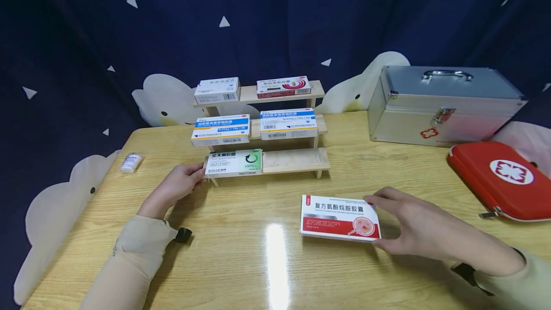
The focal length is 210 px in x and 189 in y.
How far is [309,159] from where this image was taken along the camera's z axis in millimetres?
476

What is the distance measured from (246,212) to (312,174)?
18.6 cm

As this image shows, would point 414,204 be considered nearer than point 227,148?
Yes

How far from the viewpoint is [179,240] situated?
0.41 meters

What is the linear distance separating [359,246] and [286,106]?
0.45 metres

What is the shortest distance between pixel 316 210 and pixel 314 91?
284 mm

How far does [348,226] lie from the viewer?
1.127ft

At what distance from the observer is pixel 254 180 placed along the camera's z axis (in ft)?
1.68

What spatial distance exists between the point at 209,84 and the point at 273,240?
0.40 m

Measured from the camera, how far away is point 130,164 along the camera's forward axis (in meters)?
0.55

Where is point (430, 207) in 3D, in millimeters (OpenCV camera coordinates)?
(215, 81, 283)

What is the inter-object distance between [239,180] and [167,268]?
238mm

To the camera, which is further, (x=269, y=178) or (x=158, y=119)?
(x=158, y=119)

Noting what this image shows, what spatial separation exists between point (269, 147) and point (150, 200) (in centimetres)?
32.2

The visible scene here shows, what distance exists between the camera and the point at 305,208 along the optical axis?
36.7 centimetres

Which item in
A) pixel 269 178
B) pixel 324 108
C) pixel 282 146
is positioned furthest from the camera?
pixel 324 108

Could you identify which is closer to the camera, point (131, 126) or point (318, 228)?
point (318, 228)

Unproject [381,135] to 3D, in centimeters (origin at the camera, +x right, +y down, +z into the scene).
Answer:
(28.6, -5.7, 54.7)

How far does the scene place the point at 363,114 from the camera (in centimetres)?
65.1

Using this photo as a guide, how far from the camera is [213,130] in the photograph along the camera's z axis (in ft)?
1.47

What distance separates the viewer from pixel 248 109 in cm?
65.4

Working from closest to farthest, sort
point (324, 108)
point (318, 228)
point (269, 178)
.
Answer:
point (318, 228) < point (269, 178) < point (324, 108)

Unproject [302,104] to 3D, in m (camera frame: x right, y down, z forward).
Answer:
(0.089, -0.170, 0.623)
